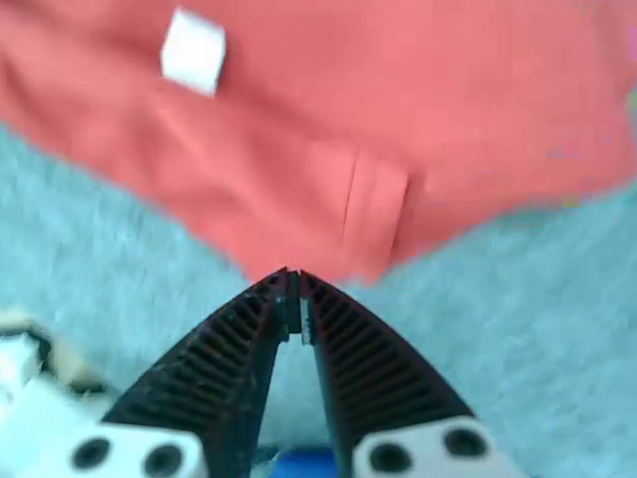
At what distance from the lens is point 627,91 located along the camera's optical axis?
0.151 meters

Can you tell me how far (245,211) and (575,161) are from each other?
125 millimetres

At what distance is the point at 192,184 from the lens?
188 millimetres

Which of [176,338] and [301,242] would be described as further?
[176,338]

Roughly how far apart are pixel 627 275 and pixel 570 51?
9.4 cm

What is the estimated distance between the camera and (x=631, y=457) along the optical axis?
246 millimetres

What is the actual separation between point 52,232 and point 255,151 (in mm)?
107

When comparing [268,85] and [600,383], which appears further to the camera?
[600,383]

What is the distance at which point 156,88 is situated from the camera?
16.8 centimetres

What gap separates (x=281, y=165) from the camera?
179 millimetres

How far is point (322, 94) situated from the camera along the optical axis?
163mm

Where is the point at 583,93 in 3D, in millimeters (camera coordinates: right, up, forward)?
(87, 48, 153)

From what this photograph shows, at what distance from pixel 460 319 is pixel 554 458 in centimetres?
11.3

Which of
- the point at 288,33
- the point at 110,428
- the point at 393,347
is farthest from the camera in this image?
the point at 288,33

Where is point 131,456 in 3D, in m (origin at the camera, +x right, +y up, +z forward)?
(-0.029, -0.034, 0.073)

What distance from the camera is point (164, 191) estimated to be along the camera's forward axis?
0.192m

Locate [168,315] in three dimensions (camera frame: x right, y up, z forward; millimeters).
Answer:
(-74, -38, 229)

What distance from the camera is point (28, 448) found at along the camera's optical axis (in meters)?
0.213

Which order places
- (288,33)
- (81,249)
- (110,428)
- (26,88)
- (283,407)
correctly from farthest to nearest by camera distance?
(283,407)
(81,249)
(26,88)
(288,33)
(110,428)

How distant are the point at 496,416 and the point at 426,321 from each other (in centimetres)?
7.3

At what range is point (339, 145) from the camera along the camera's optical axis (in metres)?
0.172

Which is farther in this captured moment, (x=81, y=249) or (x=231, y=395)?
(x=81, y=249)
